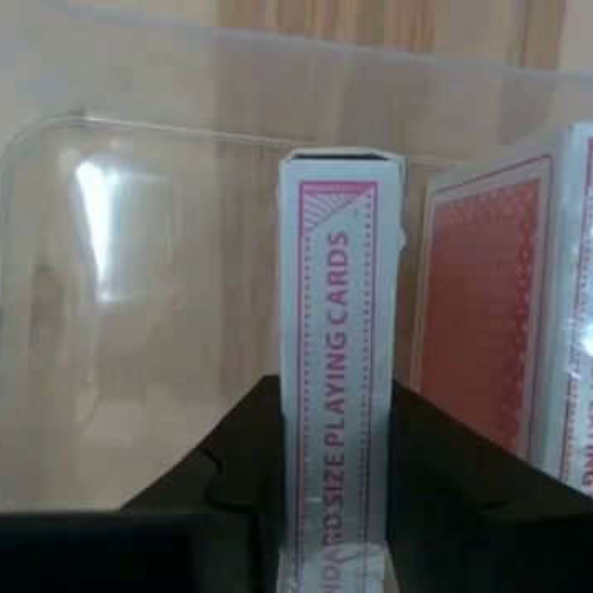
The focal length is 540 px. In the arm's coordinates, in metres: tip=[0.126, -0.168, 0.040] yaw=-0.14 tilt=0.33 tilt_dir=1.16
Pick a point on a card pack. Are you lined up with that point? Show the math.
Card pack: at (331, 363)
Going straight down, the gripper lands at: (330, 395)
Error right in the picture ≈ -0.005 m
Error up in the picture ≈ 0.010 m
Picture right, in the arm's axes = (cos(yaw), sin(yaw)) = (cos(-0.14), sin(-0.14)) = (0.990, -0.140)
Picture up, in the arm's axes = (-sin(yaw), cos(yaw)) = (0.140, 0.990)
Move = error right × picture right + error up × picture up = -0.005 × (0.990, -0.140) + 0.010 × (0.140, 0.990) = (-0.004, 0.011) m
Target = tip + move = (0.126, -0.168) + (-0.004, 0.011) = (0.122, -0.157) m
Length of the move = √((-0.004)² + 0.011²) = 0.012 m
Lined up (within 0.02 m)? 0.012 < 0.02, so yes
